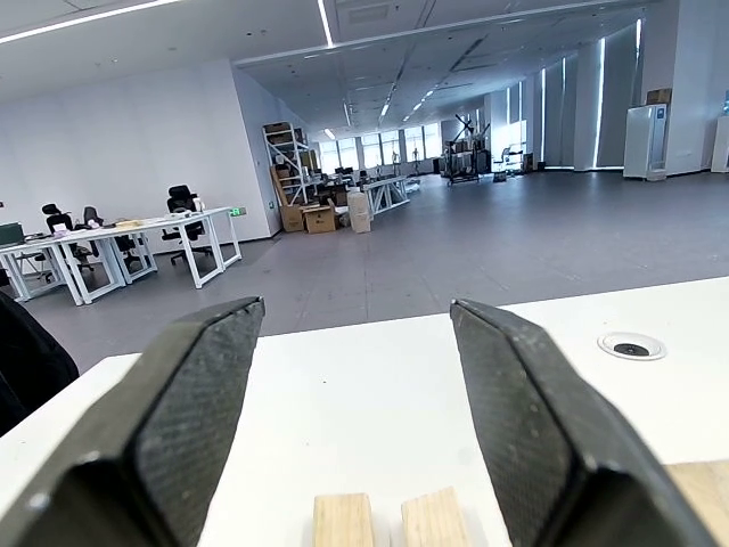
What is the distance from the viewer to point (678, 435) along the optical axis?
25.3cm

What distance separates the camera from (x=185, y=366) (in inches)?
2.46

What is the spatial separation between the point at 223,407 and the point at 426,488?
217 millimetres

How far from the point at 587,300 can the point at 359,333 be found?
1.031ft

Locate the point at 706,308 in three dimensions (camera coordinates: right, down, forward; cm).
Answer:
(40.7, 2.0, 40.8)

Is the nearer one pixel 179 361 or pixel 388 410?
pixel 179 361

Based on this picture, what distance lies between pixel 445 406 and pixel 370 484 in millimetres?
103

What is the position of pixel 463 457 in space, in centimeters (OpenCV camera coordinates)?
(7.6, 12.7, 26.4)

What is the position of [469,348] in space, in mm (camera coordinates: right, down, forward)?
(27, 14, 87)

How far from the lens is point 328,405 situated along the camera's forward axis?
344mm

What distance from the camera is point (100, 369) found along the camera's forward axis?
491 millimetres

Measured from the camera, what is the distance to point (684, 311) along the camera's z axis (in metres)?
0.408

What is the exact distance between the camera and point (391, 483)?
0.251 m

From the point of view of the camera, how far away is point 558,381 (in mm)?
59

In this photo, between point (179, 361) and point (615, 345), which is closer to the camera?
point (179, 361)

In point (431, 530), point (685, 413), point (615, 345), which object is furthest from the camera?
point (615, 345)

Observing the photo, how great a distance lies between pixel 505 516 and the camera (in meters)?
0.069

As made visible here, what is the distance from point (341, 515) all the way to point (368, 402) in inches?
5.22

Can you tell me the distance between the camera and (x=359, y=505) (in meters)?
0.214

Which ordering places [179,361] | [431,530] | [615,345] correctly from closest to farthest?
[179,361]
[431,530]
[615,345]

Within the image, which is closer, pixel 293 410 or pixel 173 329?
pixel 173 329

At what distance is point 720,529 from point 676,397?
0.499 ft

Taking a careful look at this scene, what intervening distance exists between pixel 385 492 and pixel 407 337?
0.221 meters
